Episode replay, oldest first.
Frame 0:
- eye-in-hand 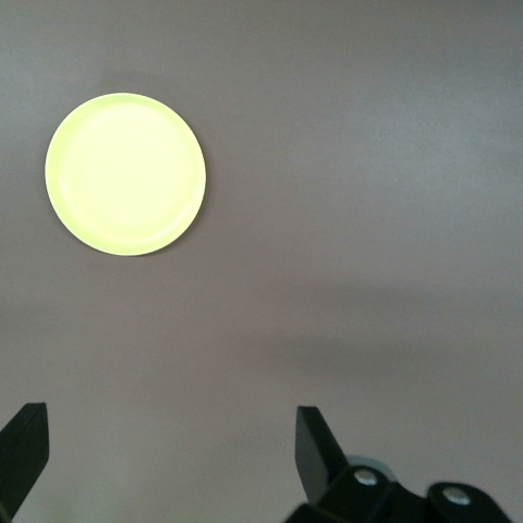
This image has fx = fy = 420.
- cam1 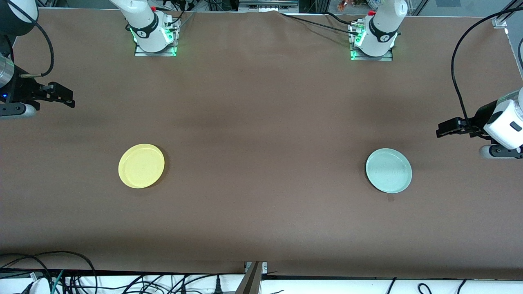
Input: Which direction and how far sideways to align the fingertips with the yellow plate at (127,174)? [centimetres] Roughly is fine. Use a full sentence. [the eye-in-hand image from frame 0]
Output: The lateral offset of the yellow plate at (127,174) from the gripper fingertips is 8 cm to the left.
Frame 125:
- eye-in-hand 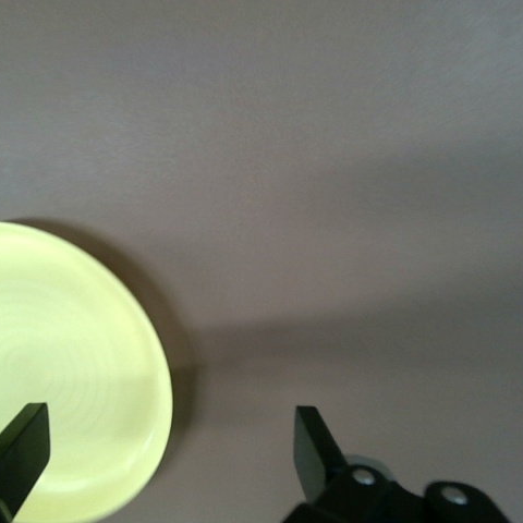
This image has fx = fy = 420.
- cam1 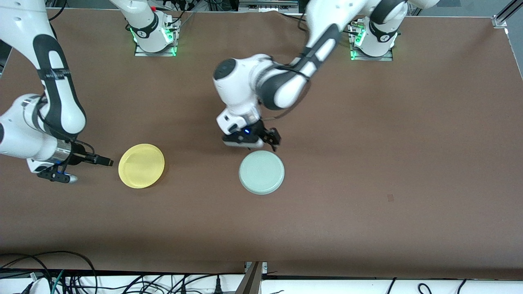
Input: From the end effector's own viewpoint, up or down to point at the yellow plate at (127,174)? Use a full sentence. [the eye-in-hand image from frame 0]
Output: In the wrist camera image, pointing straight at the yellow plate at (127,174) requires the gripper to move up.
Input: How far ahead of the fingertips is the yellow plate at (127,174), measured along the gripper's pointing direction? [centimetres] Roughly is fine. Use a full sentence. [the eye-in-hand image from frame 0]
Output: The along-axis distance from the fingertips to the yellow plate at (127,174) works out to 35 cm.
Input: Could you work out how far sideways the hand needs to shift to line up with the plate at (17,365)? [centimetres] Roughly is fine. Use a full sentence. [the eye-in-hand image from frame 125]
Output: The left/right displacement of the plate at (17,365) relative to the tool tip is 10 cm to the left.
